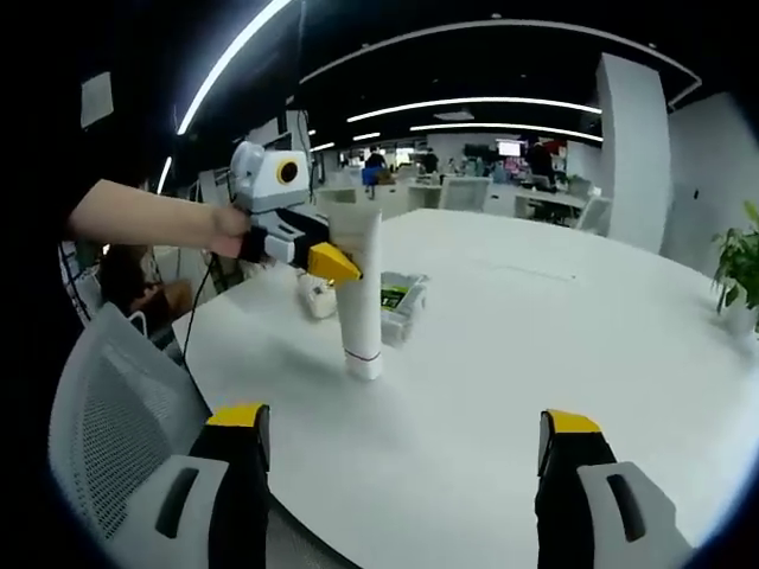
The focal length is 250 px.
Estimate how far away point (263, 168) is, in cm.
19.9
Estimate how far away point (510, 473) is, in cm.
15.8
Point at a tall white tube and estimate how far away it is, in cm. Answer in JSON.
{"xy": [354, 224], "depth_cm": 20.1}
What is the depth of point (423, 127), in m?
4.839
